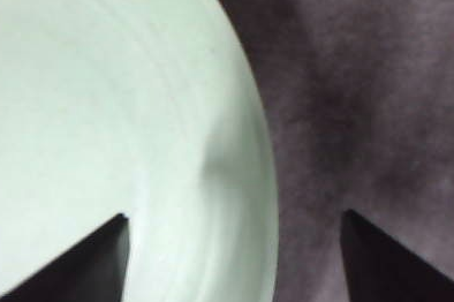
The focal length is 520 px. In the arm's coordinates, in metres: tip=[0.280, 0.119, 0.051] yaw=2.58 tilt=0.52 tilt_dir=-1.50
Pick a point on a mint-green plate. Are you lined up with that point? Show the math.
Mint-green plate: at (55, 82)
Spot straight below the gripper: (244, 224)
Offset right in the picture ≈ -0.063 m
Offset up in the picture ≈ 0.037 m
Picture right, in the arm's axes = (cos(yaw), sin(yaw)) = (cos(2.58), sin(2.58)) = (-0.846, 0.533)
Picture up, in the arm's axes = (-sin(yaw), cos(yaw)) = (-0.533, -0.846)
Move = offset right × picture right + offset up × picture up = -0.063 × (-0.846, 0.533) + 0.037 × (-0.533, -0.846) = (0.034, -0.065) m
Target = tip + move = (0.280, 0.119) + (0.034, -0.065) = (0.314, 0.054) m
Distance to move = √(0.034² + (-0.065)²) = 0.073 m
Lined up (within 0.02 m)? 0.073 ≥ 0.02, so no
